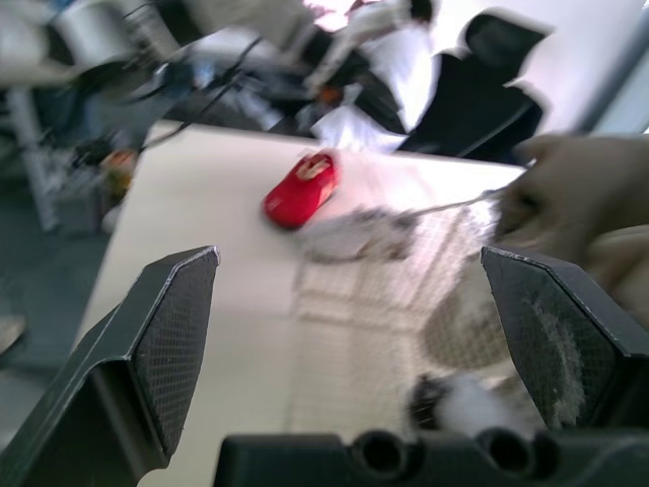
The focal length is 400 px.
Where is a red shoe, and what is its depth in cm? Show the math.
Pixel: (307, 187)
Opposite edges: (287, 174), (320, 205)
Size in the image = sqrt((320 - 287)^2 + (205 - 174)^2) = 45 px
True size ≈ 6.6 cm
Depth = focal length * true size / size in the image = 400 * 6.6 / 45 = 58.7 cm
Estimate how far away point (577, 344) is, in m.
0.067
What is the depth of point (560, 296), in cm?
7.1
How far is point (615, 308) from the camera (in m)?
0.064
